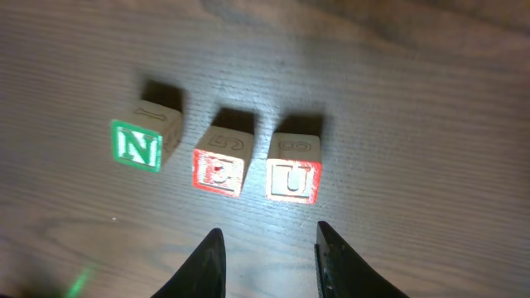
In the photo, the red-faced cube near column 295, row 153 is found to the right of the gripper.
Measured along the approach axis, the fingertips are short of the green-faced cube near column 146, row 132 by 68 mm.
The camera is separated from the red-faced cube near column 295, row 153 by 150 mm.
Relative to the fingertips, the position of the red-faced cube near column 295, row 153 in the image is higher.
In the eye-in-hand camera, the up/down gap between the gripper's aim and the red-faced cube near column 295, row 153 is 6 mm up.
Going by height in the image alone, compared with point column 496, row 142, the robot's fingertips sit lower.
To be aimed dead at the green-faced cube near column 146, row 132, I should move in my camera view up.
